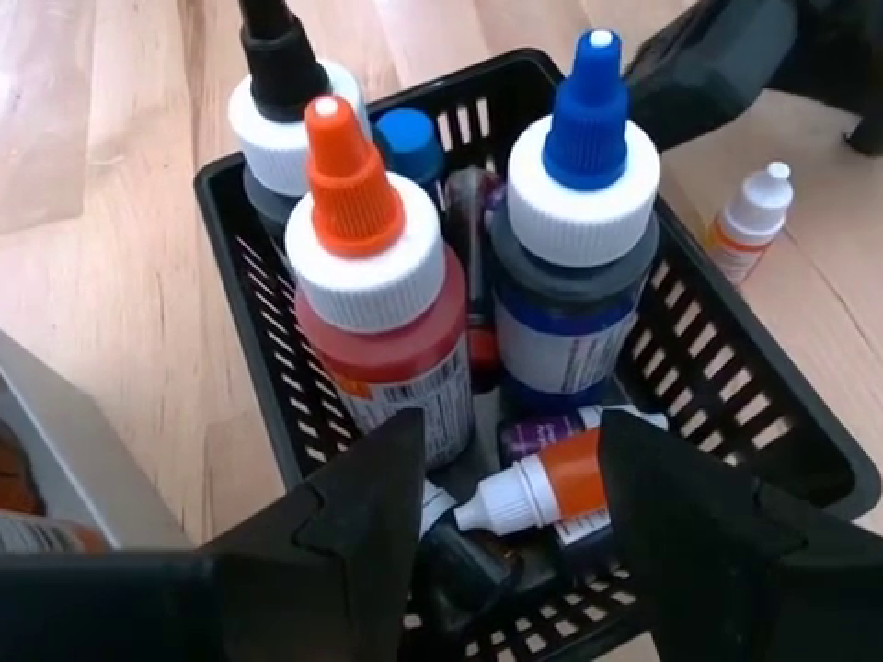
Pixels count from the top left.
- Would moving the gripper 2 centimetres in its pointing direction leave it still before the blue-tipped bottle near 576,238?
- no
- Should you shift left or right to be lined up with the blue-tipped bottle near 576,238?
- right
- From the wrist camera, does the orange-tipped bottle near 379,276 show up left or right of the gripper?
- left
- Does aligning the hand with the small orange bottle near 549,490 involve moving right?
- yes
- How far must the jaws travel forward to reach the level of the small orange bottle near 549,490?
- 0.03 metres
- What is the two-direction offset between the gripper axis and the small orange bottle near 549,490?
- right: 0.01 metres / down: 0.03 metres
